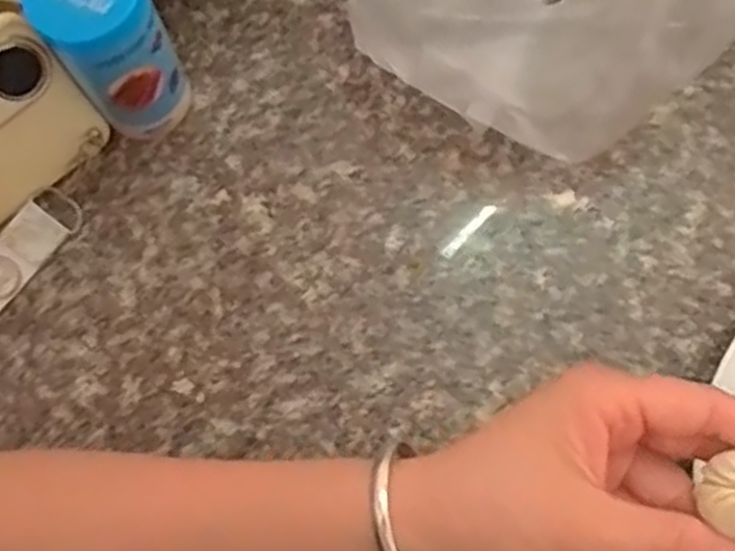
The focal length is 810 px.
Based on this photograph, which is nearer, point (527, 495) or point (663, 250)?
point (527, 495)

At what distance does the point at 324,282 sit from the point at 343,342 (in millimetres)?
32

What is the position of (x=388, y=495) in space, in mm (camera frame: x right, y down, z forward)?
(7, 77, 275)

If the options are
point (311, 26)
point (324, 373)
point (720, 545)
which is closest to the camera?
point (720, 545)

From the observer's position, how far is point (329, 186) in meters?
0.41

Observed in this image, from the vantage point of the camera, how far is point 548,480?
0.855ft

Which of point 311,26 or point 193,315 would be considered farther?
point 311,26

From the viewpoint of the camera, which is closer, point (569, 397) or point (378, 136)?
point (569, 397)

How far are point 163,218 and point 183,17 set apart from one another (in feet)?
0.38

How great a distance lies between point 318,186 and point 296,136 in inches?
1.15

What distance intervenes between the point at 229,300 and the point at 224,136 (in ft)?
0.29

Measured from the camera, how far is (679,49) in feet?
1.30

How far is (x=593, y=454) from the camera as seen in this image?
262mm

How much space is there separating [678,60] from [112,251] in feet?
0.96

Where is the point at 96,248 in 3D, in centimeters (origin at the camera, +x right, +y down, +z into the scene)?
(-13.5, -1.2, 40.9)

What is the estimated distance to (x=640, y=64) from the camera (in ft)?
1.30

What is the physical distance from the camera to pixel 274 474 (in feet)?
0.95

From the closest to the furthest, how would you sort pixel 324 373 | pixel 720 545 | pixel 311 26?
pixel 720 545 < pixel 324 373 < pixel 311 26

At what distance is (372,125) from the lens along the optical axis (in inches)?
16.54

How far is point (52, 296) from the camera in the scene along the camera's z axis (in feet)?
1.32

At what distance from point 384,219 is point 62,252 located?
0.16 m

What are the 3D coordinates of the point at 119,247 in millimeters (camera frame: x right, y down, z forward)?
(-123, -13, 407)

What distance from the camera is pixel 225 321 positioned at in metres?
0.39
